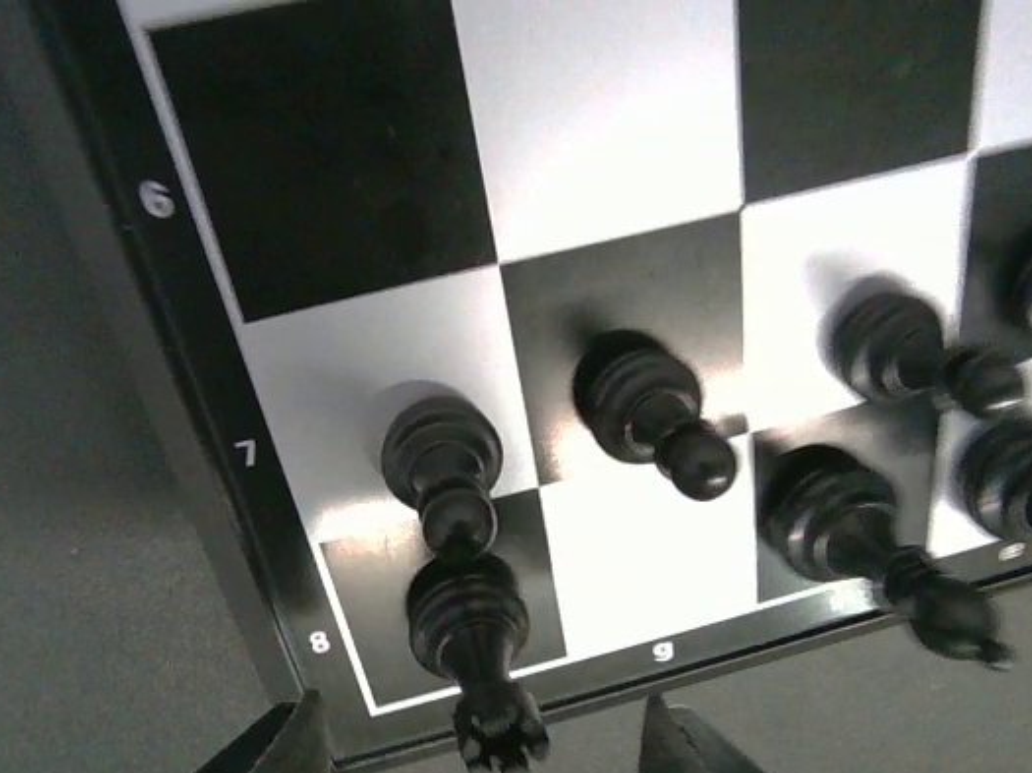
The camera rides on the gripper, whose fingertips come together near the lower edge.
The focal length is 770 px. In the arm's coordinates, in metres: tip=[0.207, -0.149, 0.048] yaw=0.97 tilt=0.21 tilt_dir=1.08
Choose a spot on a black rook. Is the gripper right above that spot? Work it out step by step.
Black rook: pixel (472, 626)
Spot straight below the gripper: (487, 743)
Gap right in the picture ≈ 0.001 m
Gap up in the picture ≈ 0.007 m
Picture right, in the arm's axes = (cos(yaw), sin(yaw)) = (cos(0.97), sin(0.97)) = (0.565, 0.825)
Picture up, in the arm's axes = (-sin(yaw), cos(yaw)) = (-0.825, 0.565)
Move = gap right × picture right + gap up × picture up = 0.001 × (0.565, 0.825) + 0.007 × (-0.825, 0.565) = (-0.005, 0.005) m
New position = tip + move = (0.207, -0.149) + (-0.005, 0.005) = (0.202, -0.144) m
Distance to move = √((-0.005)² + 0.005²) = 0.007 m
Lined up (within 0.02 m)? 0.007 < 0.02, so yes
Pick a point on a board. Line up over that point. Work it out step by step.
Board: pixel (598, 118)
Spot straight below the gripper: (487, 743)
Gap right in the picture ≈ 0.017 m
Gap up in the picture ≈ 0.071 m
Picture right, in the arm's axes = (cos(yaw), sin(yaw)) = (cos(0.97), sin(0.97)) = (0.565, 0.825)
Picture up, in the arm's axes = (-sin(yaw), cos(yaw)) = (-0.825, 0.565)
Move = gap right × picture right + gap up × picture up = 0.017 × (0.565, 0.825) + 0.071 × (-0.825, 0.565) = (-0.049, 0.054) m
New position = tip + move = (0.207, -0.149) + (-0.049, 0.054) = (0.158, -0.095) m
Distance to move = √((-0.049)² + 0.054²) = 0.073 m
Lined up already (within 0.02 m)? 0.073 ≥ 0.02, so no
